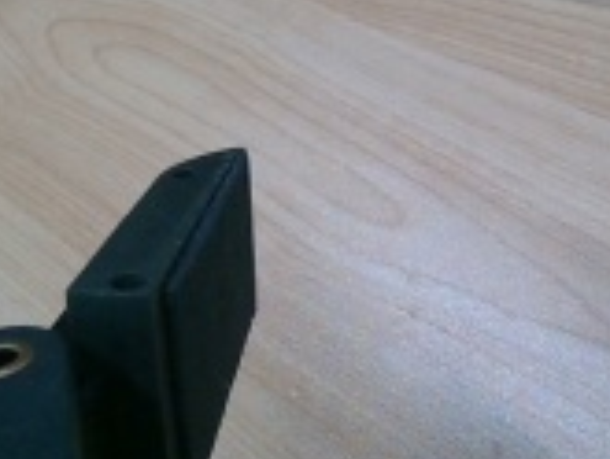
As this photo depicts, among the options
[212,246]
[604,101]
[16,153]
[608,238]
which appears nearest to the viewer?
[212,246]

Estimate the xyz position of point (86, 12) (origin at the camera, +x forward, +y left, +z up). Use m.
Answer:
(0.229, 0.060, 0.061)

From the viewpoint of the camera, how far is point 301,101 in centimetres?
18.9

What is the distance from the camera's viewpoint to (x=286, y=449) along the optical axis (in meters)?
0.134

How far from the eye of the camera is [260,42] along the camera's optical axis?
0.677 feet

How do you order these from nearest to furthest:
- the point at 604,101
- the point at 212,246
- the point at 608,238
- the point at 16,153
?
the point at 212,246 < the point at 608,238 < the point at 604,101 < the point at 16,153

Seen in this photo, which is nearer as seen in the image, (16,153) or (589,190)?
(589,190)

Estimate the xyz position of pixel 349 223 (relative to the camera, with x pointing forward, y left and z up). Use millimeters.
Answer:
(162, -9, 1)

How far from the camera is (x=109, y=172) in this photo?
7.30 inches

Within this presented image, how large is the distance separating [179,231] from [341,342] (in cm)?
6.9

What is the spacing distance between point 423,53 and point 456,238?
59mm

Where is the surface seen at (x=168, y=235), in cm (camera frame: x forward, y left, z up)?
(8.1, 1.3, 0.0)

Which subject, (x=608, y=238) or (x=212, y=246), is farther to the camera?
(x=608, y=238)

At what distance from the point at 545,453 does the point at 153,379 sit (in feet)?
0.250

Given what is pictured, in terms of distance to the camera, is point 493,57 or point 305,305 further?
point 493,57

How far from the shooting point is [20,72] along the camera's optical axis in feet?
0.709

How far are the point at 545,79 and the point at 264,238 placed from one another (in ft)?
0.244

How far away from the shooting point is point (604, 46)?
0.600 feet

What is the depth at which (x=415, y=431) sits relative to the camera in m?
0.132

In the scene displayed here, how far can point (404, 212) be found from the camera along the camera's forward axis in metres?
0.162

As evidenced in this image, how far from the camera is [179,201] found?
0.290ft

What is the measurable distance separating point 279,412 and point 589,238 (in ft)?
0.216

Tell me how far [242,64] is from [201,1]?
0.033 meters
